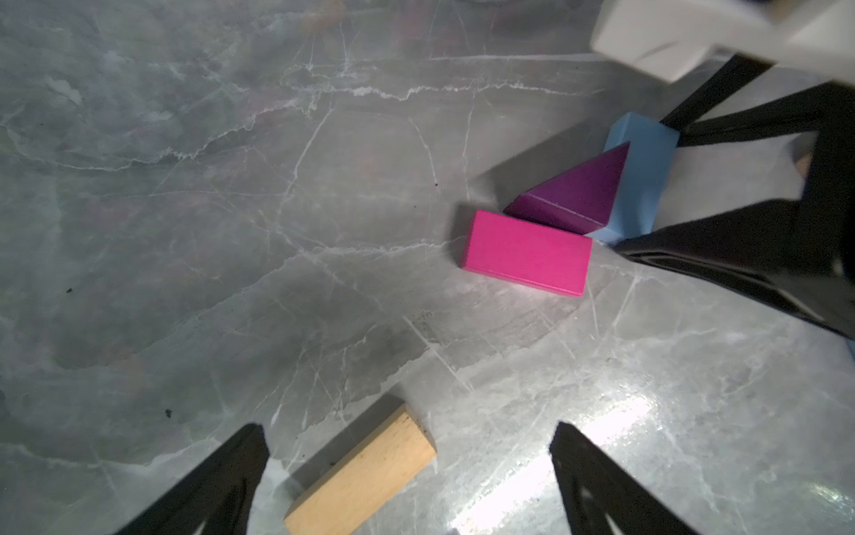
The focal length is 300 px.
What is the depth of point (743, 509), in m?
0.15
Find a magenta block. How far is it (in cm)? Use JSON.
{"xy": [527, 253], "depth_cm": 15.2}
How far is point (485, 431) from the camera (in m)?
0.16
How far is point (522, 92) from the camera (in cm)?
17.7
